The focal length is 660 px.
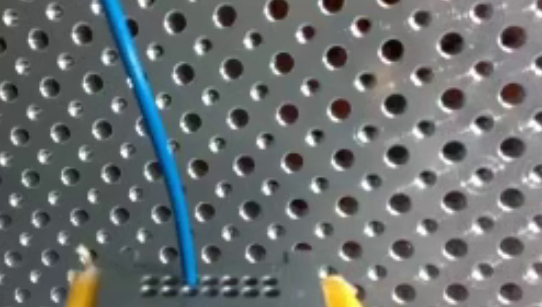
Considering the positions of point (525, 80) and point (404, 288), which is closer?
point (525, 80)

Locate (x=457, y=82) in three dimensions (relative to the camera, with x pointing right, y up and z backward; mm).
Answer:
(67, 26, -253)

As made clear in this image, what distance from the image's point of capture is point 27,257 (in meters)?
0.306

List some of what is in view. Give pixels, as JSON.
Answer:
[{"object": "connector", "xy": [205, 301]}]

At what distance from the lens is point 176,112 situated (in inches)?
10.72

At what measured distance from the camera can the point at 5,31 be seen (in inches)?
10.73

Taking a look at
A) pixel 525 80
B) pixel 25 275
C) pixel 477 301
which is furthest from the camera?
pixel 25 275

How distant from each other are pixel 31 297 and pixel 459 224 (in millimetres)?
201

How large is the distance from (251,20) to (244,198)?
0.073 meters

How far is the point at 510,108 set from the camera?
0.830 ft

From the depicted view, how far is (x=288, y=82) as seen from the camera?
26.2 cm

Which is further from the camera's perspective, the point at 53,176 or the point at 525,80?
the point at 53,176

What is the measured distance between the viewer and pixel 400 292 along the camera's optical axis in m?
0.285

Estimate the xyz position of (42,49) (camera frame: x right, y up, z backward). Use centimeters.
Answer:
(-9.6, 4.4, -27.4)

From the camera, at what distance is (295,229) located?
0.920 ft

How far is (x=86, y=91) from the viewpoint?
27.5cm

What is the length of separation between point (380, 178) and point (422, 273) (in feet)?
0.148

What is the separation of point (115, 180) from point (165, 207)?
1.01 inches
